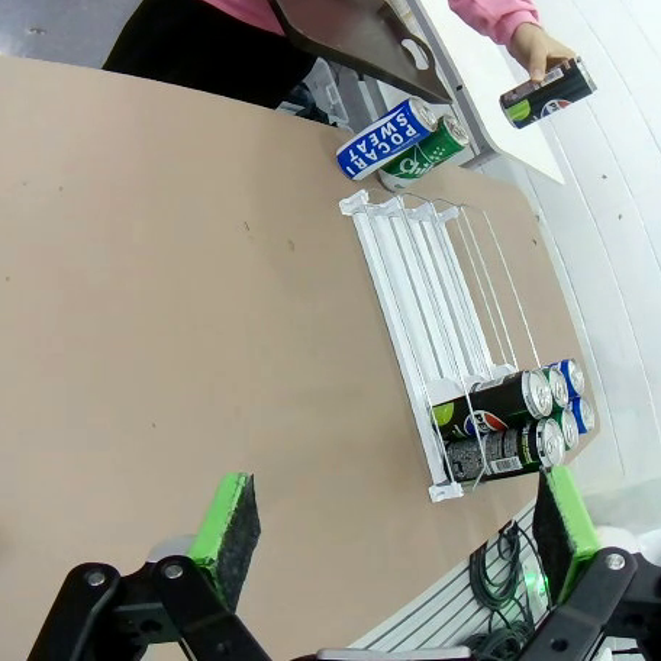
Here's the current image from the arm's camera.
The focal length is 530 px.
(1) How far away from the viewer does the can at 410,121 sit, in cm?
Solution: It's about 58.8 cm away.
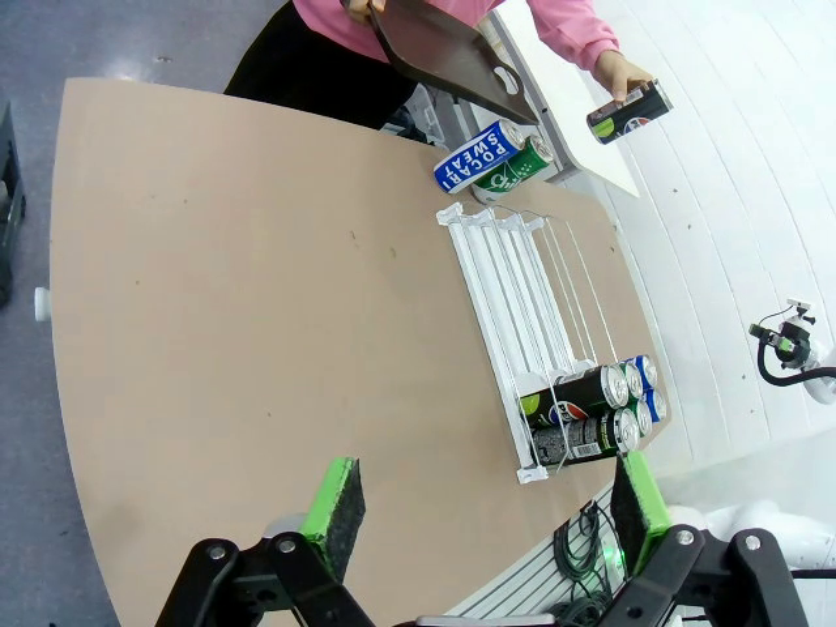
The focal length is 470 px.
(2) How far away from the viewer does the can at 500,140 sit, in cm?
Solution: It's about 58.8 cm away.
